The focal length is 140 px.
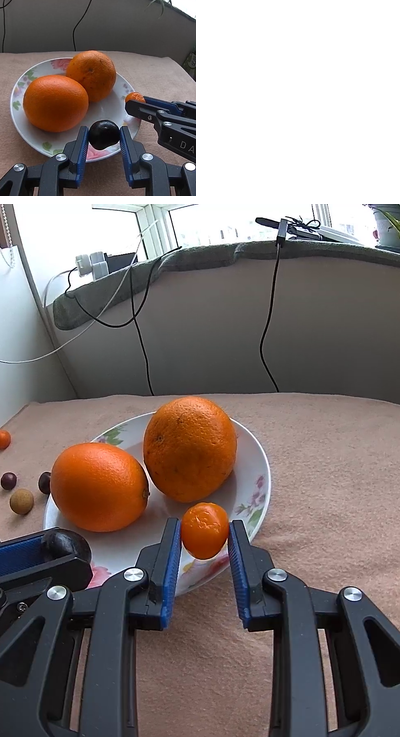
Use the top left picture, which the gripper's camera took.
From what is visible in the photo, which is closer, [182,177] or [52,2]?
[182,177]

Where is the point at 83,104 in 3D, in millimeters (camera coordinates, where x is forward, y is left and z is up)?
(158, 16, -7)

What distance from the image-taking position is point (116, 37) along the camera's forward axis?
0.48 metres

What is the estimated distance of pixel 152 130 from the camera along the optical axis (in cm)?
21.2

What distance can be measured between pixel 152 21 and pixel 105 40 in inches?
8.34

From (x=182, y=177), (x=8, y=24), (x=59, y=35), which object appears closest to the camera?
(x=182, y=177)

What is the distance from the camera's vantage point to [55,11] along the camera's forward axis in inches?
13.47

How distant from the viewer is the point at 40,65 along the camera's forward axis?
0.690ft

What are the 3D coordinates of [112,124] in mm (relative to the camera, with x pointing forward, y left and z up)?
(114, -12, -22)

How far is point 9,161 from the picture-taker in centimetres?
13.0

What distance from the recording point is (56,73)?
0.737 feet

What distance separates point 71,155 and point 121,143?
42 mm

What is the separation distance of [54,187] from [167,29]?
26.41 inches

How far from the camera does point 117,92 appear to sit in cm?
22.6

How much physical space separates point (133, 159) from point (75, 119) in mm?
88

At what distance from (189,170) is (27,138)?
142mm

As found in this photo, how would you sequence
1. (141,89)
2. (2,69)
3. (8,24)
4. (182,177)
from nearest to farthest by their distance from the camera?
(182,177), (2,69), (141,89), (8,24)

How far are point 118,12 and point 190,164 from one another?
47.6 centimetres

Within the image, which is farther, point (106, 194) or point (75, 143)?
point (106, 194)

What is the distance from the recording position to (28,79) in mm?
189

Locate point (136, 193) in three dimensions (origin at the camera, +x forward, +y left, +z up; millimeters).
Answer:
(135, -43, -112)

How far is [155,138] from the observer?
0.20 m
